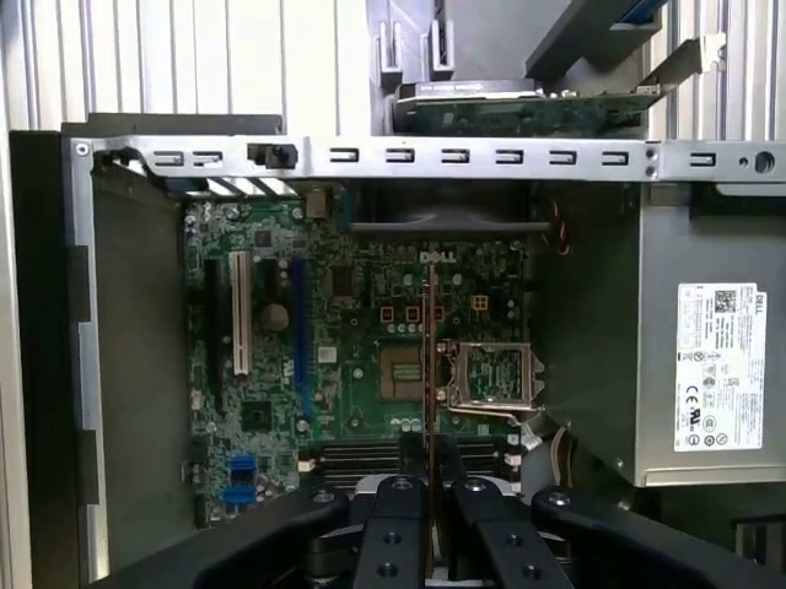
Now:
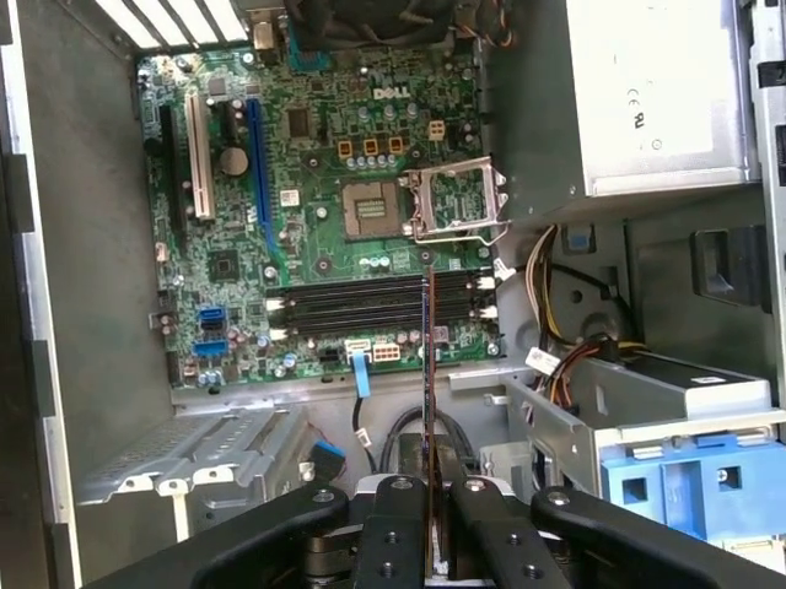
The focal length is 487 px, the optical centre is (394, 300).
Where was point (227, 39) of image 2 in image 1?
[277, 194]
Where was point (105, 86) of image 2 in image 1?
[154, 251]
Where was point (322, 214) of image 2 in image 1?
[359, 375]
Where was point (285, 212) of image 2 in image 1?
[322, 369]
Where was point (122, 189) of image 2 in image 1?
[164, 350]
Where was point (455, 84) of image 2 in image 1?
[501, 254]
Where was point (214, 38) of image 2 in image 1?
[264, 194]
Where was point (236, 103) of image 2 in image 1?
[282, 263]
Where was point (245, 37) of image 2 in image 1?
[296, 194]
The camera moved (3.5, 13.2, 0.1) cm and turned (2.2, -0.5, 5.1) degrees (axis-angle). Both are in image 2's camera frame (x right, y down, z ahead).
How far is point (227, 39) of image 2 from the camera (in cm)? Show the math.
Same point in image 1: (277, 194)
Lens distortion: small
Without the rotation = (277, 194) rotated by (-2.2, 0.5, -5.1) degrees = (274, 224)
Disparity in y = 224 - 39 = 185 px
Pixels from centre = 224 - 300 = -76 px
Depth = (focal length * move down - pixels from centre * move ahead) / disparity = (487 * 13.2 - (-76) * 0.1) / 185 = (6428.4 - (-7.6)) / 185 = 6436 / 185 = 34.8 cm
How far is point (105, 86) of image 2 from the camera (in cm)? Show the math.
Same point in image 1: (154, 251)
Lens distortion: small
Without the rotation = (154, 251) rotated by (-2.2, 0.5, -5.1) degrees = (157, 291)
Disparity in y = 291 - 86 = 205 px
Pixels from centre = 291 - 300 = -9 px
Depth = (focal length * move down - pixels from centre * move ahead) / disparity = (487 * 13.2 - (-9) * 0.1) / 205 = (6428.4 - (-0.9)) / 205 = 6429.3 / 205 = 31.4 cm
